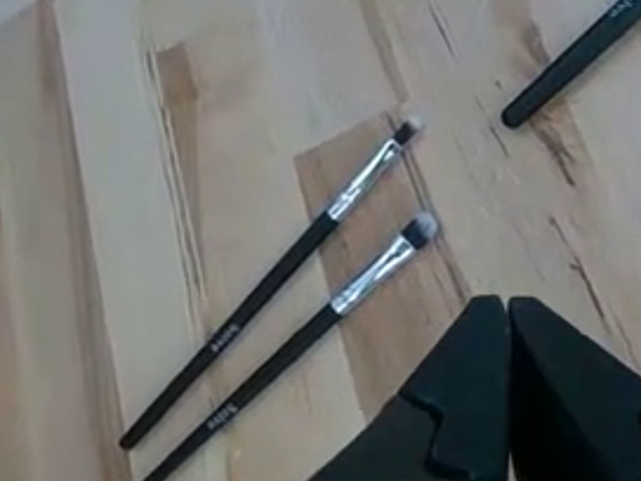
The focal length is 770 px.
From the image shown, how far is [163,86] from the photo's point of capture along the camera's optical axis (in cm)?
28.5

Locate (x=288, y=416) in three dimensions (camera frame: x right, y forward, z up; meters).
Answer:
(-0.008, 0.237, -0.052)

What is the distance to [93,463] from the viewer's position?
27.5 centimetres

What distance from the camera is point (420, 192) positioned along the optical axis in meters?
0.22

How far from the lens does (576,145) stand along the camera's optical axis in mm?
201

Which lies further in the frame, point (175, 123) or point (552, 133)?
point (175, 123)

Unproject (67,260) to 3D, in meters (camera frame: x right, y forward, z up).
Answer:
(-0.090, 0.297, -0.007)

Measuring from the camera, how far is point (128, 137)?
0.29m

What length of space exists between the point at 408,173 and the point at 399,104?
22 millimetres

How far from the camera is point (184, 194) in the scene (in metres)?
0.27

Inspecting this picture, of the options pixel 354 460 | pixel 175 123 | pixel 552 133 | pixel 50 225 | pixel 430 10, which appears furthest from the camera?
pixel 50 225

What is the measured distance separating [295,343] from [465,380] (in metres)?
0.16

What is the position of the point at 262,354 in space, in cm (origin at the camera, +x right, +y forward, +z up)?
(-1.7, 24.6, -3.5)

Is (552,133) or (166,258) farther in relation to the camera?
(166,258)

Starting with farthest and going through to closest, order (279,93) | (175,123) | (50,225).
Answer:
(50,225) → (175,123) → (279,93)

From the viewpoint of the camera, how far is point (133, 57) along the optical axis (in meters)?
0.30

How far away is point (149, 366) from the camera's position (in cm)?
26.8

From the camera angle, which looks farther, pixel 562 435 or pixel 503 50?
pixel 503 50

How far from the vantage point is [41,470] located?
28.7cm

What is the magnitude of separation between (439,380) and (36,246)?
25.8 cm

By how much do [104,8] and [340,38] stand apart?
4.36 inches

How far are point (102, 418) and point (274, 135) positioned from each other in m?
0.11

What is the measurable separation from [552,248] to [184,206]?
130 mm
